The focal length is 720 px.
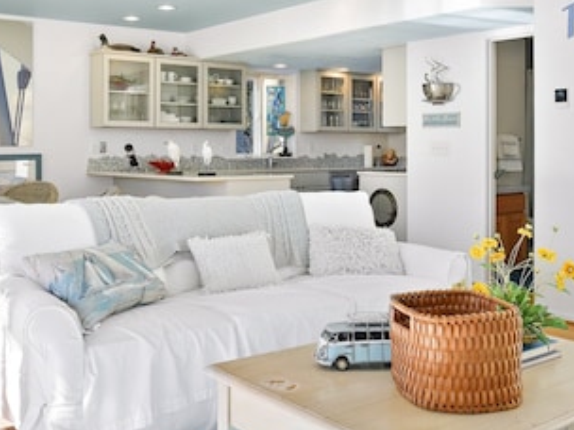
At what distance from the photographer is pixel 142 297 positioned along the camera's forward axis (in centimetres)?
305

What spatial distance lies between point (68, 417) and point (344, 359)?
0.97 m

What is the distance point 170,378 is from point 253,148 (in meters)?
6.13

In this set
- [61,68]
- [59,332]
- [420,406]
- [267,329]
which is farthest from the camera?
[61,68]

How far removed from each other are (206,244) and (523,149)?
14.3 feet

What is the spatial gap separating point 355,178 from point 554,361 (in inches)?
249

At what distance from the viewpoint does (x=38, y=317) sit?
8.15ft

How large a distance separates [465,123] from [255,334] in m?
3.79

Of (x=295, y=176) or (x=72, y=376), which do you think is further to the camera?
(x=295, y=176)

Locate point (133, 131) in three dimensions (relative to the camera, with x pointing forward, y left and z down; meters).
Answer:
(7.59, 1.66, -0.91)

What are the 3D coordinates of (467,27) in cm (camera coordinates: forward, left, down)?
(582, -146, -153)

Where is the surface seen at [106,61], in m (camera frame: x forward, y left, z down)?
(7.07, 1.84, -1.56)

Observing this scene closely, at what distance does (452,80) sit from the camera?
245 inches

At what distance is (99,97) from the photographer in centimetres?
713

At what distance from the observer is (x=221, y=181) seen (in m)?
6.26

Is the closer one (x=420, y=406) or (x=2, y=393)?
(x=420, y=406)

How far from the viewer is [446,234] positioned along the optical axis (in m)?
6.43

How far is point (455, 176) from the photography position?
6.28m

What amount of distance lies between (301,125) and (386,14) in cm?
309

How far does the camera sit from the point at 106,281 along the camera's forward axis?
2886mm

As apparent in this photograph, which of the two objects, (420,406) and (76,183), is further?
(76,183)

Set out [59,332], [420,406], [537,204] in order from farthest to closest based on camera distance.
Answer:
[537,204] → [59,332] → [420,406]

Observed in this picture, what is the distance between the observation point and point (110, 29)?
24.1 ft
